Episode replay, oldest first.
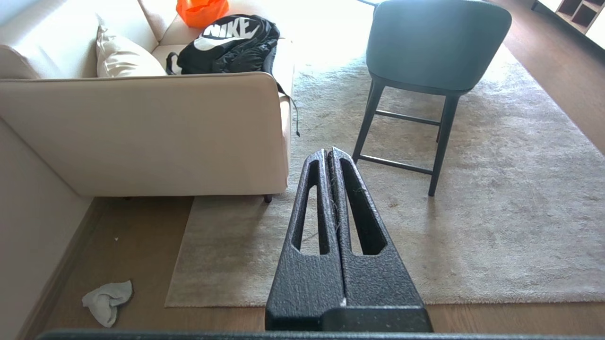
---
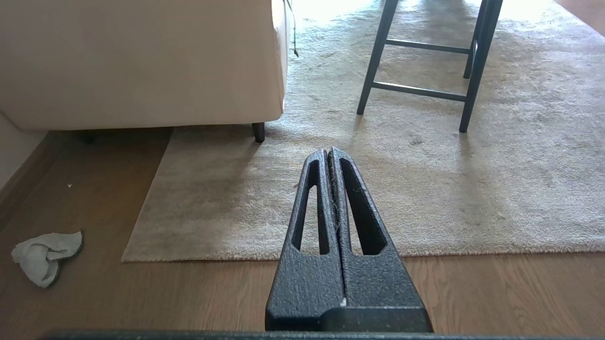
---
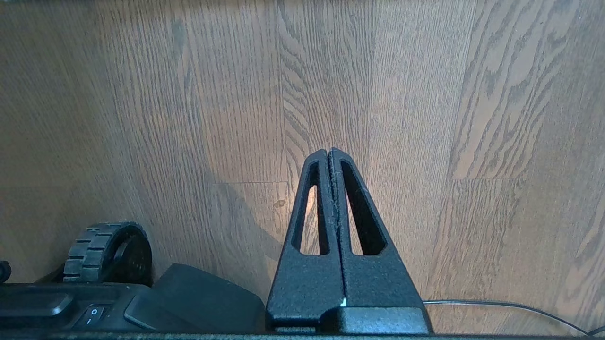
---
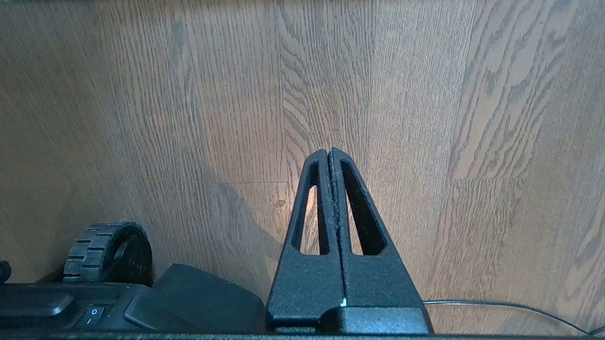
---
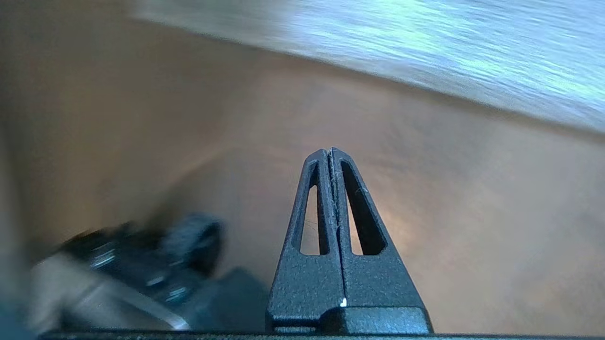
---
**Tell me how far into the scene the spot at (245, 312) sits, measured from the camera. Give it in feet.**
1.8 feet.

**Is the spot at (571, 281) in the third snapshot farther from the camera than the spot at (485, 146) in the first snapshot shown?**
No.

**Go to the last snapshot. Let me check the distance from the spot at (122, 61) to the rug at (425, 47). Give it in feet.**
1.8 feet.

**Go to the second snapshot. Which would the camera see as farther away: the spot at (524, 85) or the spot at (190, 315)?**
The spot at (524, 85).

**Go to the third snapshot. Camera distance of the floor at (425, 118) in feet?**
1.4 feet.

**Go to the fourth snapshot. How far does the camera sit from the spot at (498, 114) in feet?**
1.4 feet.

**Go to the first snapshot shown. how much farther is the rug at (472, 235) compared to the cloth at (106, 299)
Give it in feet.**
0.6 feet.

